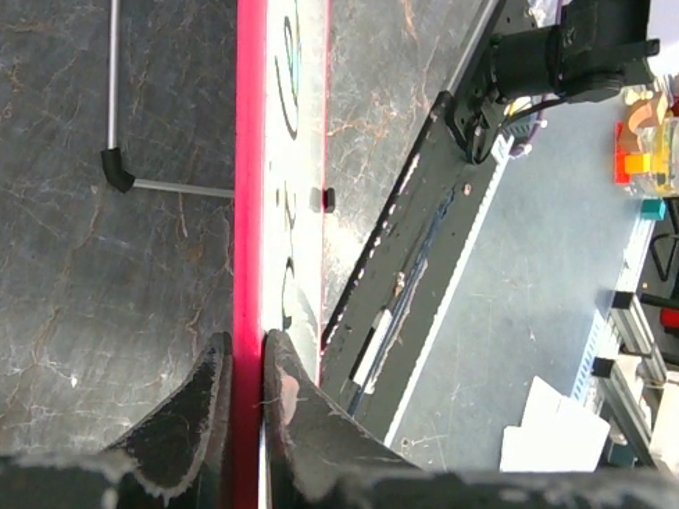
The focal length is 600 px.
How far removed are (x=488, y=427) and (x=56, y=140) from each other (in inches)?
21.27

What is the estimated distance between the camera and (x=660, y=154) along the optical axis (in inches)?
36.41

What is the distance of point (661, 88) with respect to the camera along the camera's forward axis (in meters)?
0.97

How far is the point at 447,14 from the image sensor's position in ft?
1.89

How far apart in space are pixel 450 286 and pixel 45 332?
39.6 cm

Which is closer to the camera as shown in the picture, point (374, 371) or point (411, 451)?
point (374, 371)

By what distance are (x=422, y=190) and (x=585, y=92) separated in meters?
0.16

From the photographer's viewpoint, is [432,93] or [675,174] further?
[675,174]

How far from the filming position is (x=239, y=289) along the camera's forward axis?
12.1 centimetres

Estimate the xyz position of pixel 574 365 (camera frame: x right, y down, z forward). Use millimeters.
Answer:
(305, 148, 835)

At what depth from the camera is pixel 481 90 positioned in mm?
601

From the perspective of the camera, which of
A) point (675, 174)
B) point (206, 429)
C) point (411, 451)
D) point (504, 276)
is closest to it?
point (206, 429)

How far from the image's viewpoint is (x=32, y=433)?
29.2 centimetres

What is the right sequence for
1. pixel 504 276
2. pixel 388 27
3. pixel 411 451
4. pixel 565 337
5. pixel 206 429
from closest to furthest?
1. pixel 206 429
2. pixel 388 27
3. pixel 411 451
4. pixel 504 276
5. pixel 565 337

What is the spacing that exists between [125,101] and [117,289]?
10.6 centimetres

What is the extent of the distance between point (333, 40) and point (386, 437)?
33.0 centimetres

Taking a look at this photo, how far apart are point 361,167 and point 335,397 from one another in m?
0.18

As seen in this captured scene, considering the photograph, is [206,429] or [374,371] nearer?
[206,429]

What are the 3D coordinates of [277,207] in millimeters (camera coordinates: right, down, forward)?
(-15, -11, 141)

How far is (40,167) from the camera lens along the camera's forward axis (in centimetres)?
29.1

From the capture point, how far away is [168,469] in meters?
0.07

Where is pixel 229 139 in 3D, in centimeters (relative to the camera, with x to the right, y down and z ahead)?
(-7.2, -7.5, 38.5)

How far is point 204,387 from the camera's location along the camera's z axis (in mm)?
104
